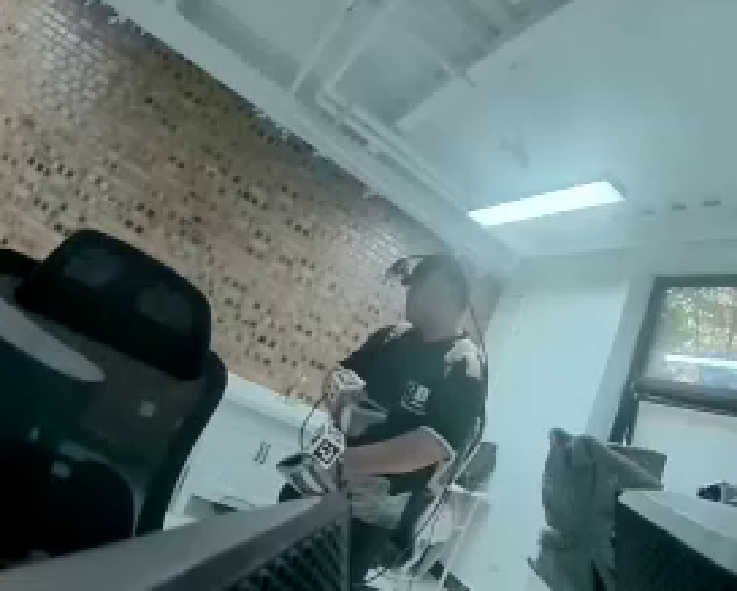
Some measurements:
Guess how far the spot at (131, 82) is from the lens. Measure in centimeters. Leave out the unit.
251
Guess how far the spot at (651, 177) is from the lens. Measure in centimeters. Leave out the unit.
205
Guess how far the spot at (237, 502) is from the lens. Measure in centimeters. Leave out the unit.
236
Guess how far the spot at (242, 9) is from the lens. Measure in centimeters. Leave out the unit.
259
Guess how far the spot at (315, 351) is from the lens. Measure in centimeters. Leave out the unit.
299
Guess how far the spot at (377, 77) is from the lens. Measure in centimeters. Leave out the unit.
258
